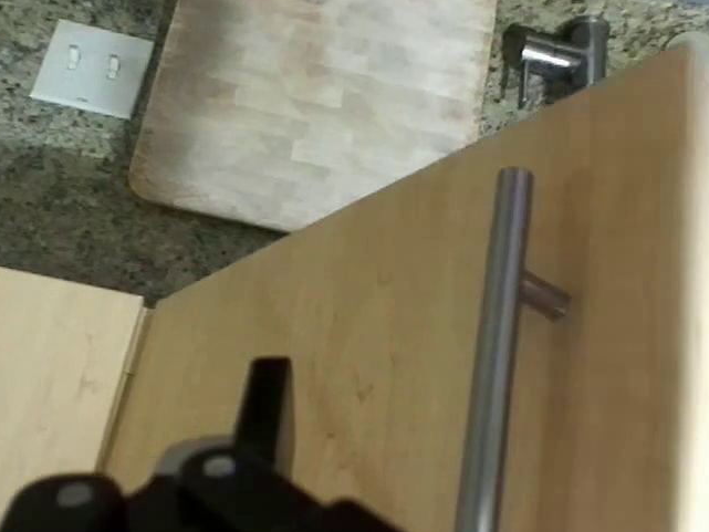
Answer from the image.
How far is the spot at (237, 106) from me, looking through this camera?
1. 24.1 cm 2. 184.4 cm 3. 93.6 cm 4. 47.6 cm

3.

which one closer to camera, the spot at (690, 510) or the spot at (507, 336)?
1. the spot at (507, 336) 2. the spot at (690, 510)

2.

nearer the camera? the spot at (177, 196) or the spot at (374, 503)
1. the spot at (374, 503) 2. the spot at (177, 196)

1.

For this image, determine the depth of the spot at (671, 274).
1. 12.1 cm 2. 23.3 cm

2.

How much distance separates the camera from the spot at (163, 275)?
1. 88.4 cm 2. 56.1 cm

1.

how far is it the spot at (177, 196) to the spot at (690, 510)
1. 75.7 cm 2. 150.2 cm 3. 106.6 cm 4. 53.7 cm

1.

What's the 3D distance the spot at (163, 275) to the spot at (671, 274)?
1. 71.7 cm 2. 41.8 cm

1.

